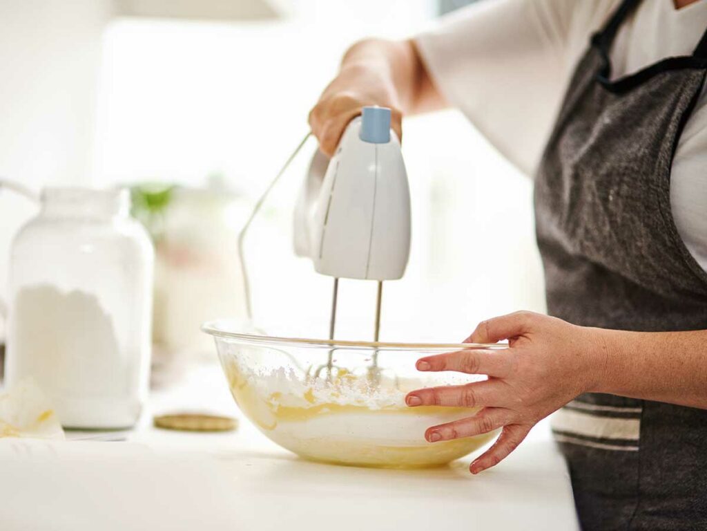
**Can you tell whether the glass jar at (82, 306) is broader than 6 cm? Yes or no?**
yes

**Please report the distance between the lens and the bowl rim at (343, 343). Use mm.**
around 1004 mm

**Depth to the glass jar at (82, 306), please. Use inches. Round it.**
around 48 in

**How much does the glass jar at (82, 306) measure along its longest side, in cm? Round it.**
around 25 cm

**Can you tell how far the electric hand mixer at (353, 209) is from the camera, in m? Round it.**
around 1.08 m

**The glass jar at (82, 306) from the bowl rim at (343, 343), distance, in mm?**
around 349 mm

